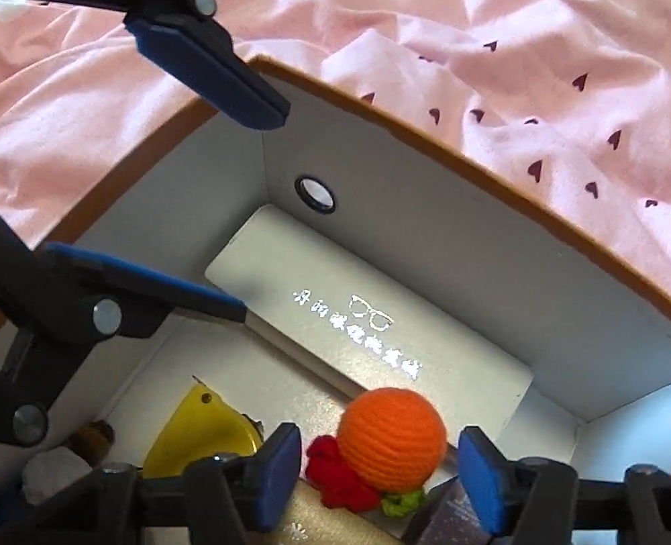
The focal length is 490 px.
Input: Guess how far the spot at (442, 221) is from the lens. Answer in cm. Roughly is fine.
Output: Its depth is about 19cm.
Input: Where along the depth axis is the spot at (491, 116), counting from the camera, in cm? Roughly is fine.
Output: Roughly 31cm.
Input: Estimate how far from the lens the spot at (74, 390) is. Answer in cm. Roughly is fine.
Output: That's 19cm.
Input: Give the depth of the spot at (135, 515) relative to the camera. Answer in cm. Roughly is fine.
Output: Roughly 8cm from the viewpoint.
Input: Are the camera and the spot at (35, 185) separated by more than 60cm?
Output: no
Input: Where along the depth axis is the spot at (595, 247), counting from the camera, in cm? Roughly is fine.
Output: 15cm.
